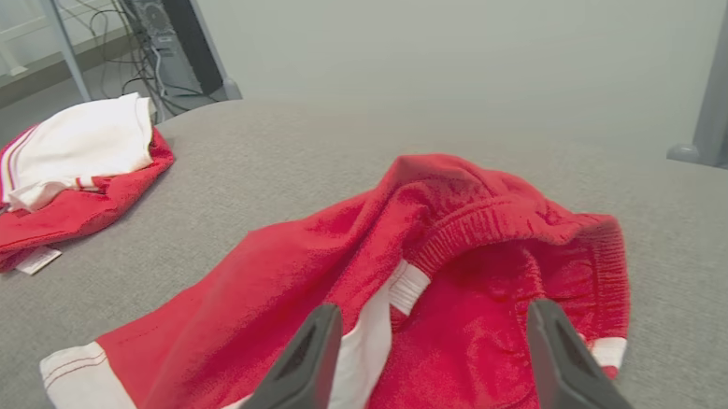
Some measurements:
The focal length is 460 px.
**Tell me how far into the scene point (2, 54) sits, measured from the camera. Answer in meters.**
2.362 meters.

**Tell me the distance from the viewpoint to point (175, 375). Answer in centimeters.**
The depth is 16.6 centimeters.

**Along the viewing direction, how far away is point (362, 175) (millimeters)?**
378 millimeters or so.

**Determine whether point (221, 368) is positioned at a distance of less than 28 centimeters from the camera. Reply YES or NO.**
YES

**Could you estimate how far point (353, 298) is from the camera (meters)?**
That's 0.161 meters.

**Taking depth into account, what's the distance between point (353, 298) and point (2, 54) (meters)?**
Just about 2.810 meters.

